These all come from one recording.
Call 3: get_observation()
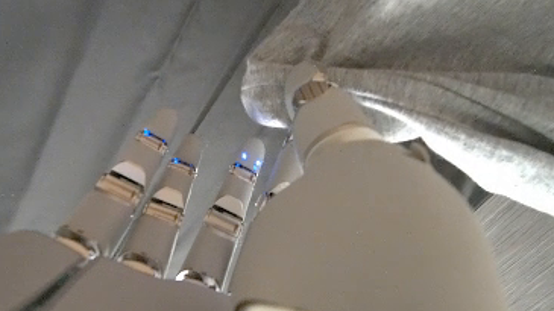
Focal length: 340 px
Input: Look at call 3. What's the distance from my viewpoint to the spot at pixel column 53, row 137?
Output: 41.0 cm
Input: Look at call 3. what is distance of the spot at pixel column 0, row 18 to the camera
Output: 33.3 cm
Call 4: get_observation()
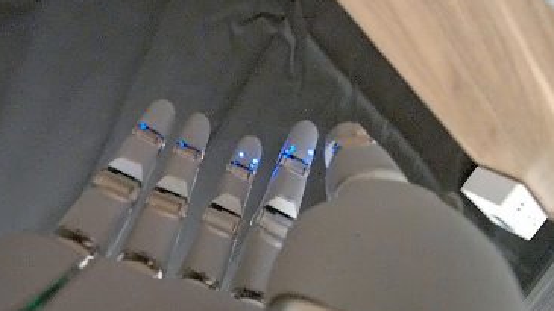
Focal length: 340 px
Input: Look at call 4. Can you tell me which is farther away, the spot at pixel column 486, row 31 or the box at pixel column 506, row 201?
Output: The box at pixel column 506, row 201
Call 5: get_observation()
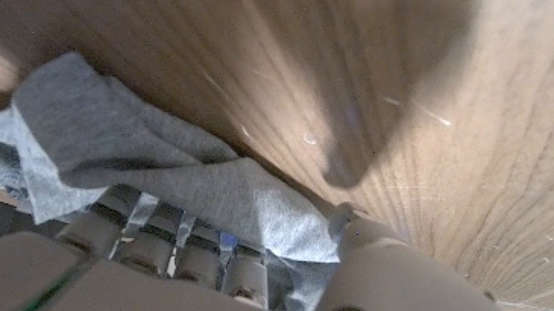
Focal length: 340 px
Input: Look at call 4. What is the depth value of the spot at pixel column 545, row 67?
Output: 30.3 cm
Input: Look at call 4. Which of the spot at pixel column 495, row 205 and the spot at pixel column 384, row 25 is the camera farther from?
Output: The spot at pixel column 495, row 205
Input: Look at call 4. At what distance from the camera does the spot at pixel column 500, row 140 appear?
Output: 47.4 cm
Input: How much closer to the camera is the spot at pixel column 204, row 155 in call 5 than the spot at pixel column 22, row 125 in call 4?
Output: 15.9 cm
